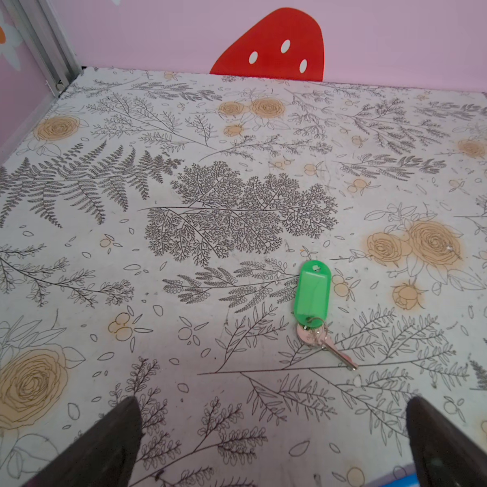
(1) What forward distance along the gripper's pointing direction separates the fingertips from the green plastic-tagged key near (313, 295)?
A) 15.6 cm B) 9.1 cm
Solution: B)
